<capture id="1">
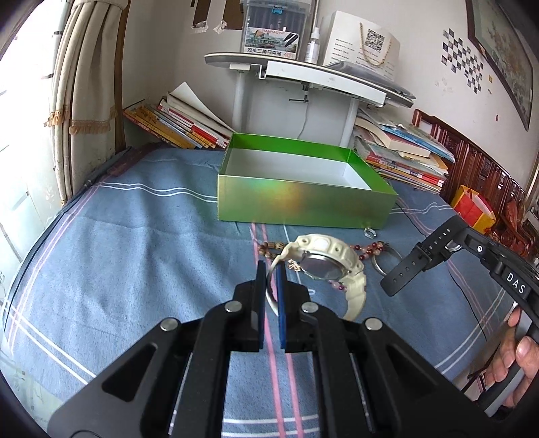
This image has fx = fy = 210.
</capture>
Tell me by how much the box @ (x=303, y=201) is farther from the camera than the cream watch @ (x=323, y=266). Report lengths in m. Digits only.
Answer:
0.156
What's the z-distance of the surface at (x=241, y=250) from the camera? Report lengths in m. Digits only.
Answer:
0.250
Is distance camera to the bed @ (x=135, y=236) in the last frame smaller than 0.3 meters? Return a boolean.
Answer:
true
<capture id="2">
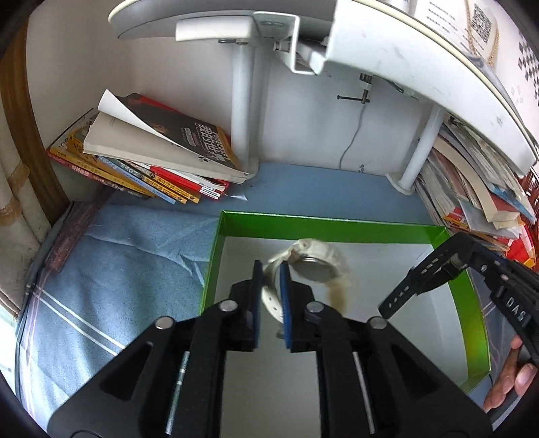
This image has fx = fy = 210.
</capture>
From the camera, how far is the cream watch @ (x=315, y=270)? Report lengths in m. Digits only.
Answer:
0.129
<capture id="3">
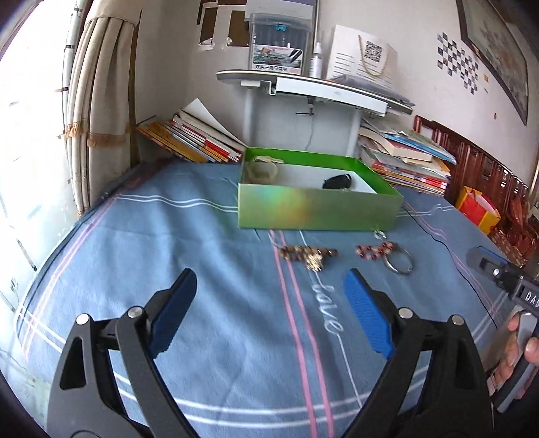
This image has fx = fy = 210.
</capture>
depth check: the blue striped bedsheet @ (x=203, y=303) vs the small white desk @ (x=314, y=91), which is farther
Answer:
small white desk
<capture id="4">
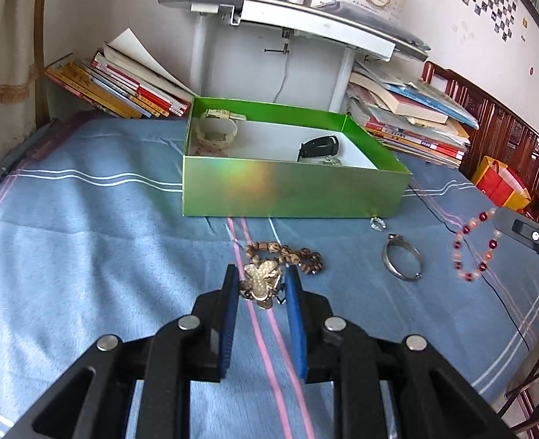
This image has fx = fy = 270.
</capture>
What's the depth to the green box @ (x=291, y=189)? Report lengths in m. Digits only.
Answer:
0.279
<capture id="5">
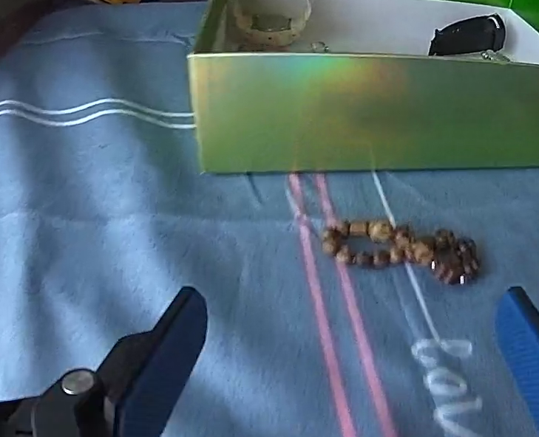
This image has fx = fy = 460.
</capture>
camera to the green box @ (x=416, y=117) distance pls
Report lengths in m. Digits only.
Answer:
0.221
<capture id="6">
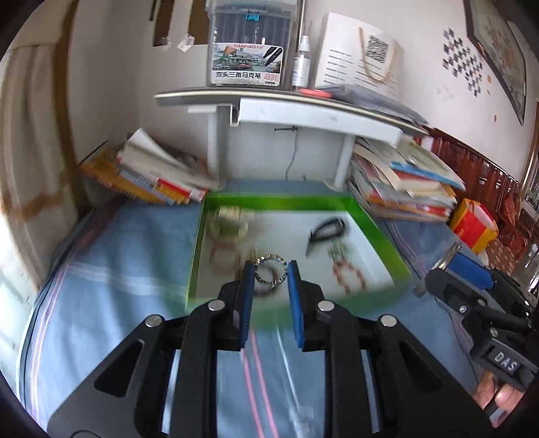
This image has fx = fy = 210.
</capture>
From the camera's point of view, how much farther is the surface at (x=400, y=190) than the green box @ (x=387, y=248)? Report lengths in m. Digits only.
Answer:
0.122
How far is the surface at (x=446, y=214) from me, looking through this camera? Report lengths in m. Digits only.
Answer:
0.442
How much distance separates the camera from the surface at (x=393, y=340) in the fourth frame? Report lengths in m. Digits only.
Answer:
0.206
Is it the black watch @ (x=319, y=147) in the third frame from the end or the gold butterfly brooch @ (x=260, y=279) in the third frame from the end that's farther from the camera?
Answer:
black watch
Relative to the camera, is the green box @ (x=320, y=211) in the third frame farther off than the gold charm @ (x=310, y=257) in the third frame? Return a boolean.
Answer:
true
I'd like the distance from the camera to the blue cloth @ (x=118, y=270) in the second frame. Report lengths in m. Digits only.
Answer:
0.190
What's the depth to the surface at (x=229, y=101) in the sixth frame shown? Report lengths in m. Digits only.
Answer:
0.217
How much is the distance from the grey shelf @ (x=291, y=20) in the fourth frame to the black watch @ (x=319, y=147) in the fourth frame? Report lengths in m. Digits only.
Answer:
0.210
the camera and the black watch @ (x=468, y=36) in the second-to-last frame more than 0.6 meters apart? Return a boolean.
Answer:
false
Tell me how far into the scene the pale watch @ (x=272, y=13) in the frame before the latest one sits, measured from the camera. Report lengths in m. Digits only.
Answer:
0.351
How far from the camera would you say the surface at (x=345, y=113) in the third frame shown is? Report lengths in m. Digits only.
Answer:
0.611
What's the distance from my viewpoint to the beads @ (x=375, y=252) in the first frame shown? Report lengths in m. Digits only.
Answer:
0.261
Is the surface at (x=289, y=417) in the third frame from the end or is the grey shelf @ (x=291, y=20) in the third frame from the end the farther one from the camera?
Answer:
grey shelf @ (x=291, y=20) in the third frame from the end
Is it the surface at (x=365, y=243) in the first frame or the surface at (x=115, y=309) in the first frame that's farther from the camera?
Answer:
surface at (x=365, y=243) in the first frame
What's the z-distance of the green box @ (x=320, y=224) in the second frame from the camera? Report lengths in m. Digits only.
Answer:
0.186
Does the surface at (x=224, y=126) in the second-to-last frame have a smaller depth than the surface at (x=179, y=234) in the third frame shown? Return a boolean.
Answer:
true
